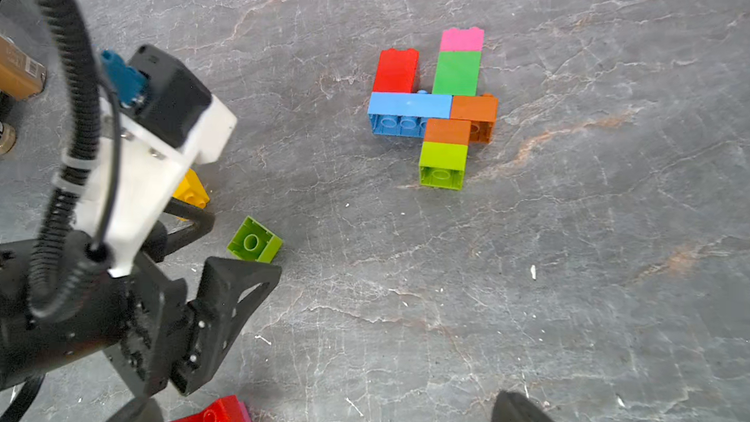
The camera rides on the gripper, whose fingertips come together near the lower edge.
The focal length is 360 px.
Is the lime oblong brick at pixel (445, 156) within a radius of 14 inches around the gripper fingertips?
Yes
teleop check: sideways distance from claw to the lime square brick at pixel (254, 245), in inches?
The lateral offset of the lime square brick at pixel (254, 245) from the gripper fingertips is 2.5 inches to the left.
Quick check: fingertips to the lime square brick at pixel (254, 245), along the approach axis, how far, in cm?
The remaining forward travel before the fingers are even with the lime square brick at pixel (254, 245) is 19.5 centimetres.
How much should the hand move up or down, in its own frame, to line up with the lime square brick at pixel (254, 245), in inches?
The up/down move of the end effector in its own frame that lines it up with the lime square brick at pixel (254, 245) is 2.9 inches down.
